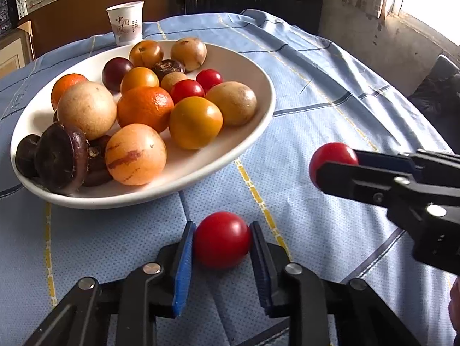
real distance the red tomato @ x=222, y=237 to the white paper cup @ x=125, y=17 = 40.1 centimetres
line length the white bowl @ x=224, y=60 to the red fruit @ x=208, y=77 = 5.9 centimetres
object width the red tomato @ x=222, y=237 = 2.8 centimetres
